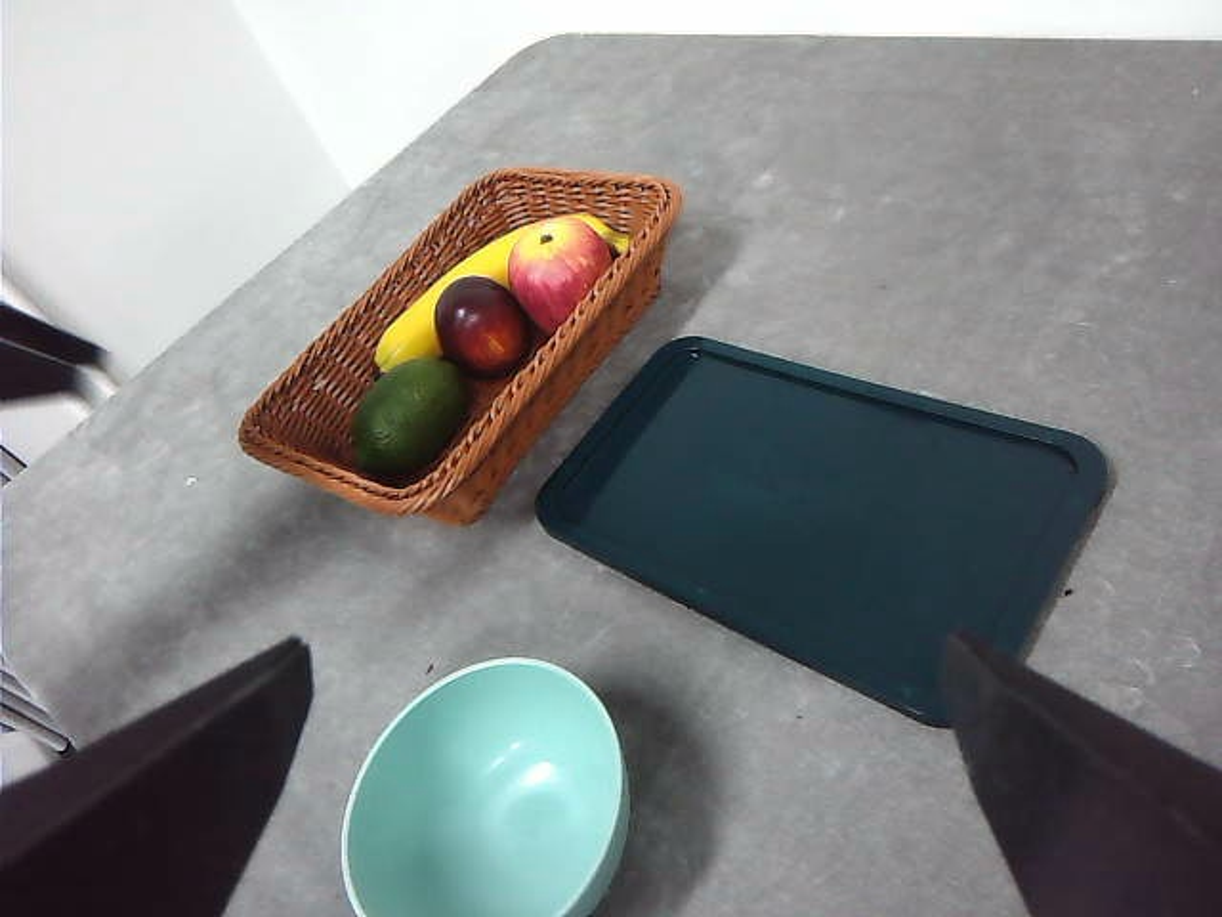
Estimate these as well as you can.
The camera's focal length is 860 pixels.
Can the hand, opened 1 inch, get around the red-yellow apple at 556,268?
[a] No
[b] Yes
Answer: a
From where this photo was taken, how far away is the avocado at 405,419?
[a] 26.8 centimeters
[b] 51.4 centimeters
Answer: b
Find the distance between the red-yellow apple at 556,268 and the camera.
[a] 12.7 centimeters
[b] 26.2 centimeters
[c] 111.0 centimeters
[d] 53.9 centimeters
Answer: d
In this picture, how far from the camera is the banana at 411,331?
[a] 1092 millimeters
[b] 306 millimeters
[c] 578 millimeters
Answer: c
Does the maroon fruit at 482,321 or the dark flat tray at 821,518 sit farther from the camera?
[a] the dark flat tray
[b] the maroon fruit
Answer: b
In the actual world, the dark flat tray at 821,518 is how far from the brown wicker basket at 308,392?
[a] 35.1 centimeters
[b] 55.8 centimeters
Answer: a
